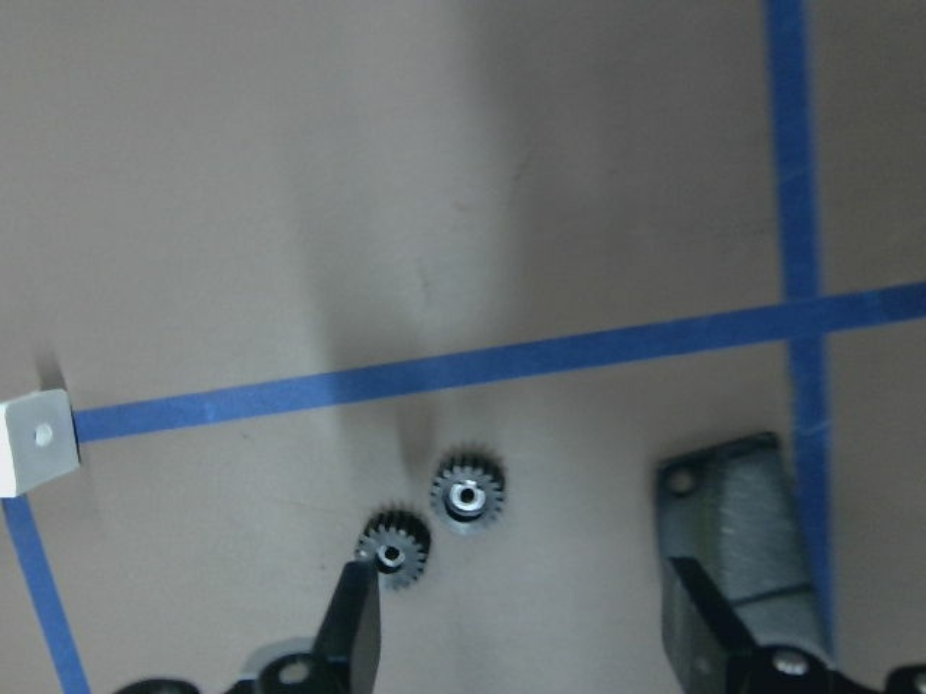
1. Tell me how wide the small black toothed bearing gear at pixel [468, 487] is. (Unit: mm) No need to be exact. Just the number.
21
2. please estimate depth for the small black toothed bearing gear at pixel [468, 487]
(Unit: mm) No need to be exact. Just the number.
196
